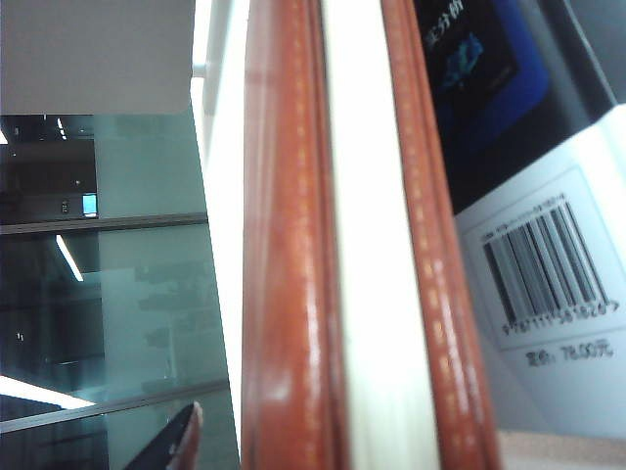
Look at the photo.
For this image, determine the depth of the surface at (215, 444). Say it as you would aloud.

Nine feet.

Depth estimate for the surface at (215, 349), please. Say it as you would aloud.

Nine feet.

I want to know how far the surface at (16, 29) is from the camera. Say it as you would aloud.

Two feet.

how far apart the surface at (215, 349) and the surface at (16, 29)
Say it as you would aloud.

Eight feet.

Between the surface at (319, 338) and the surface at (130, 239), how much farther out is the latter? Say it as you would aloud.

Nine feet.

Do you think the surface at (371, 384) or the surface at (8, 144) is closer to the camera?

The surface at (371, 384).

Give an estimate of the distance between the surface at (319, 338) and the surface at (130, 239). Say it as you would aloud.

Ten feet.

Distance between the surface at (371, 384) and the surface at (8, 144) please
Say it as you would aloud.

Twelve feet.

